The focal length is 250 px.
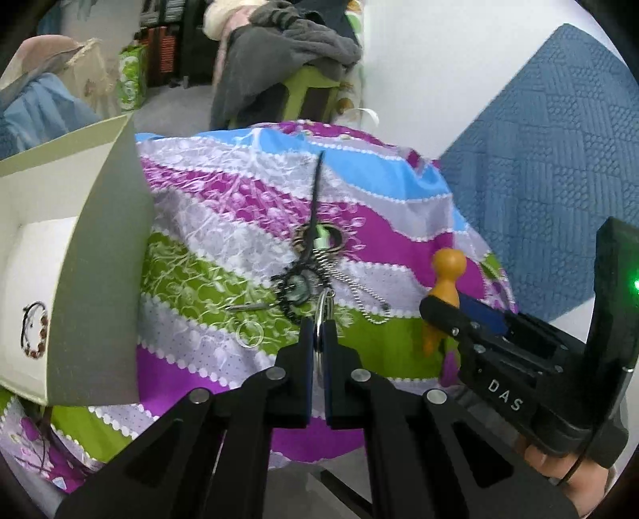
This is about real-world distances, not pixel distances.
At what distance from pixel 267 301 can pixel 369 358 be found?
0.10m

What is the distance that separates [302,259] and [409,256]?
0.415 ft

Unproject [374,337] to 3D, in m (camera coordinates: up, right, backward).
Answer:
(-0.067, 0.053, -0.214)

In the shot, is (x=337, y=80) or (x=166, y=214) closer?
(x=166, y=214)

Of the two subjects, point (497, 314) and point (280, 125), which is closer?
point (497, 314)

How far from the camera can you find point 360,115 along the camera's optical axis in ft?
1.69

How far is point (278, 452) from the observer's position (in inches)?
5.59

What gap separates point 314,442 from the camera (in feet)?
0.50

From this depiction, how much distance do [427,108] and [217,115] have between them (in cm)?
66.0

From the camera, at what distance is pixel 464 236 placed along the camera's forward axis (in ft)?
1.08

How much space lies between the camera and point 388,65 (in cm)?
53.9

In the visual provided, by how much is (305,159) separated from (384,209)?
0.11 meters

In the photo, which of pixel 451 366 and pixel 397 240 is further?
pixel 397 240

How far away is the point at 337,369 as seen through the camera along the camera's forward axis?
0.08 metres

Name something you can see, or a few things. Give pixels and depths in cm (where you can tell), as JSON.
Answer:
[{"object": "blue textured mat", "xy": [550, 168]}, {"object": "open pale box", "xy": [92, 279]}, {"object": "thin silver hoop", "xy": [320, 339]}, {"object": "small clear ring", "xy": [250, 333]}, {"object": "colourful striped cloth", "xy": [391, 236], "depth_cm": 26.1}, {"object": "beaded bracelet", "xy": [36, 329]}]

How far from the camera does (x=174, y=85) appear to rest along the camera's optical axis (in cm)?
100.2

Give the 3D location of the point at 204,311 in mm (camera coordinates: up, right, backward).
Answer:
(-37, -86, -173)

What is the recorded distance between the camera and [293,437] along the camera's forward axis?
0.15 m
